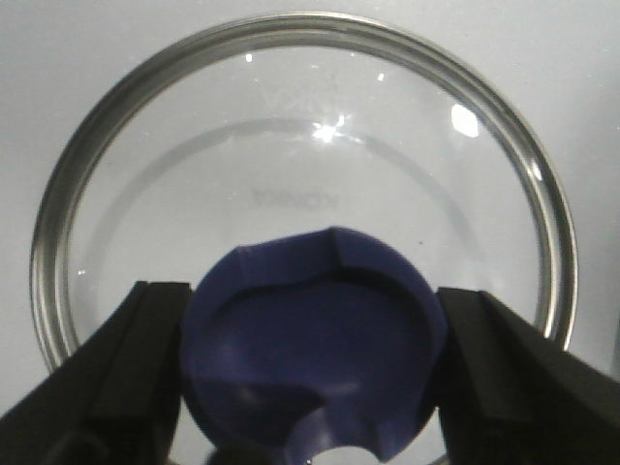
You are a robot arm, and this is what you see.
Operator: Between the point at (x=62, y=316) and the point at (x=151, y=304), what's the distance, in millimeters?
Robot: ~70 millimeters
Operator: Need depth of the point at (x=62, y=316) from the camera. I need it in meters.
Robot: ~0.149 meters
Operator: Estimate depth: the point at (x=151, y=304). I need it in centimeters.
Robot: ~9.7 centimeters
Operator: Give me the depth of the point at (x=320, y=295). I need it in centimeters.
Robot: ~9.1 centimeters
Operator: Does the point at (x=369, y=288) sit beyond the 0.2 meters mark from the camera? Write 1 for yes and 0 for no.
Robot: 0
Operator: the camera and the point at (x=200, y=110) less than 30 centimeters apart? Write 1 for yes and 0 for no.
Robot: 1
